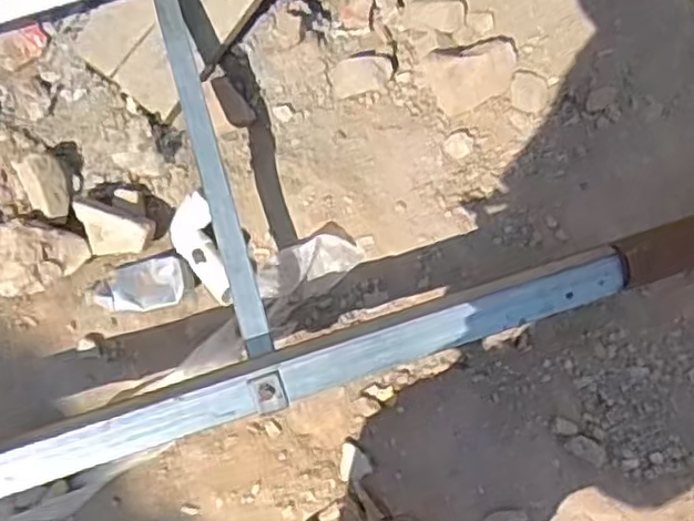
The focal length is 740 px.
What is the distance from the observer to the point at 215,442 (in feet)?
3.782

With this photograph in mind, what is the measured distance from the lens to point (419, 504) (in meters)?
1.129

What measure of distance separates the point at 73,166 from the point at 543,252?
0.808m

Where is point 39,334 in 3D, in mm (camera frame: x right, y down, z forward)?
(-505, 121, 1222)

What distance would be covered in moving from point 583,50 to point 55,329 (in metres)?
1.002

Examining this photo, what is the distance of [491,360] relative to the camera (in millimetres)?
1159

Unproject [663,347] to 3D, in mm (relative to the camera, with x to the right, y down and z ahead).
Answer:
(494, 136, 1162)

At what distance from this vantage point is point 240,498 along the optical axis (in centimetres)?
113.2

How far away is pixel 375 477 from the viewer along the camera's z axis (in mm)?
1133

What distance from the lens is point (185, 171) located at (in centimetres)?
129.3

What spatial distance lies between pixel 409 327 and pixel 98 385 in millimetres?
544

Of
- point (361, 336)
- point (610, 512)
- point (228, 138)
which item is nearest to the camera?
point (361, 336)

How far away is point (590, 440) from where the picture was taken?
44.77 inches

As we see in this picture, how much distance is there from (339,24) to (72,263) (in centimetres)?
69.3

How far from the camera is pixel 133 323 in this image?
1.201 meters

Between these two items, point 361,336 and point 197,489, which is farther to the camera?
point 197,489

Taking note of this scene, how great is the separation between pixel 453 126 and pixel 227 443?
0.651m

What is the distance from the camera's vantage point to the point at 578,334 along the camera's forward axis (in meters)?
1.168

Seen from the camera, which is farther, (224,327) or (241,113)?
(241,113)

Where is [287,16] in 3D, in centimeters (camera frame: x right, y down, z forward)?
(-11.2, -46.0, 140.2)

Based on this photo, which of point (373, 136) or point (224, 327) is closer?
point (224, 327)

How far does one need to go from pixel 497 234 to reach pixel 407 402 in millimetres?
310

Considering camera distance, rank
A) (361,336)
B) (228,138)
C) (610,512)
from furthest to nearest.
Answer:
(228,138), (610,512), (361,336)
